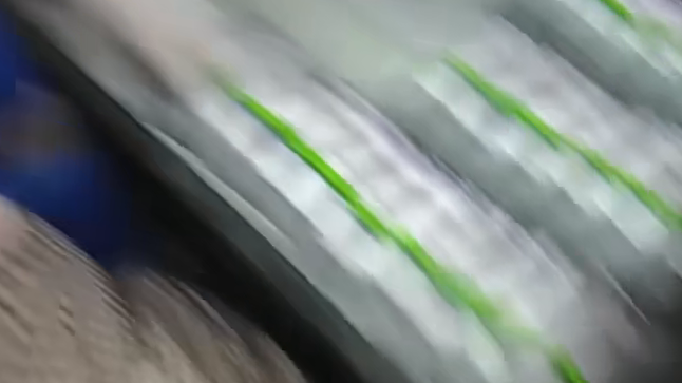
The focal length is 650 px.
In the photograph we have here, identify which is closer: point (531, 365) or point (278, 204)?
point (531, 365)

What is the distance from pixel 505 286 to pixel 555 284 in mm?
35

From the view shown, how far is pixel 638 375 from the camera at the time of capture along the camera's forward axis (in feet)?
1.256

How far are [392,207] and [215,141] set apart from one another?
0.146 metres

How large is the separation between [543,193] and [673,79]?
15.9cm

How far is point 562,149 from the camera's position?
485 millimetres

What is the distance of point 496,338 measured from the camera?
0.415m

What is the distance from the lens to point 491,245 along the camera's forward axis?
0.462 metres

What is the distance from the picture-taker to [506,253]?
0.456 m

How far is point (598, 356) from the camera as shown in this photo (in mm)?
398

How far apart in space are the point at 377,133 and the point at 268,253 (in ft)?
0.525

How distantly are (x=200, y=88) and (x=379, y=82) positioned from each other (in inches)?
5.60

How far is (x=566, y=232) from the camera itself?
463 millimetres

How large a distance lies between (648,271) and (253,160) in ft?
0.989

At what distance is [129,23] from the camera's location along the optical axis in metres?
0.499

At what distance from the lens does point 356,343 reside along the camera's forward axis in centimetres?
36.6

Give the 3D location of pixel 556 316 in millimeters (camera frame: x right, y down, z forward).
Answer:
(145, 84, 421)

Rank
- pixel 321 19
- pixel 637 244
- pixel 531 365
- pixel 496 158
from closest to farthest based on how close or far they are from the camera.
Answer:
pixel 531 365, pixel 637 244, pixel 496 158, pixel 321 19

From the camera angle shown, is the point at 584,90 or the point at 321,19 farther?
the point at 321,19

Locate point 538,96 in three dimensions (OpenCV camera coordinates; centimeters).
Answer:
(16.3, -7.8, 52.9)

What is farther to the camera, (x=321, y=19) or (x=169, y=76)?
(x=321, y=19)

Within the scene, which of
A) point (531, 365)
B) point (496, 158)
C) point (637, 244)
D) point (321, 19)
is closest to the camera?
point (531, 365)

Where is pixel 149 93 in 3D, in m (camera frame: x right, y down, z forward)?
(-0.145, -0.074, 0.513)
